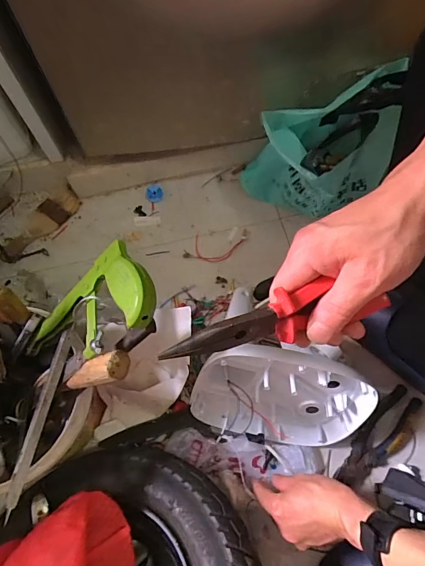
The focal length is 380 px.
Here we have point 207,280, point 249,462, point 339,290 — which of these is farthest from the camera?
point 207,280

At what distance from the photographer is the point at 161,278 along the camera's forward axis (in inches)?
27.09

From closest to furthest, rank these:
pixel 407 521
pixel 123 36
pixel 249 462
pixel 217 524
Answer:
pixel 407 521, pixel 217 524, pixel 123 36, pixel 249 462

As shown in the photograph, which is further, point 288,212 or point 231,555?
point 288,212

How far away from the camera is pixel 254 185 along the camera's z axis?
722 millimetres

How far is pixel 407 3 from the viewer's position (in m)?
0.509

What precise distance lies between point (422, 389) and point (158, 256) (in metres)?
0.494

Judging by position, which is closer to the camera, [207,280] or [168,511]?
[168,511]

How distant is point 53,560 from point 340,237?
0.409 m

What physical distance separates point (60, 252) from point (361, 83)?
59.3cm

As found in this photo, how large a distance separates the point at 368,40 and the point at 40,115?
0.520m

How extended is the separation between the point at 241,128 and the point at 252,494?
0.579m

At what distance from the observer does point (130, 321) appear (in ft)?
1.108

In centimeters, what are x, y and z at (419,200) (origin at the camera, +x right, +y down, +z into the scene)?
(13.4, -5.4, 24.4)

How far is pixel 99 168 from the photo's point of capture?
2.305ft

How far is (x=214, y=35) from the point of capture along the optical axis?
0.490m

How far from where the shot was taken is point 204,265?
2.308 feet

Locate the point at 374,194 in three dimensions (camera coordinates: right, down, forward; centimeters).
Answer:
(11.2, -6.1, 26.1)

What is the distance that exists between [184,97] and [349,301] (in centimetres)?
47.3

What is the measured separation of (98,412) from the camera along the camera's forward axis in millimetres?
554

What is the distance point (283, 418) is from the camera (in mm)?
575

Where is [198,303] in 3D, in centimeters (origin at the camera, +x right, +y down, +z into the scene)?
(-2.6, 3.6, 67.0)
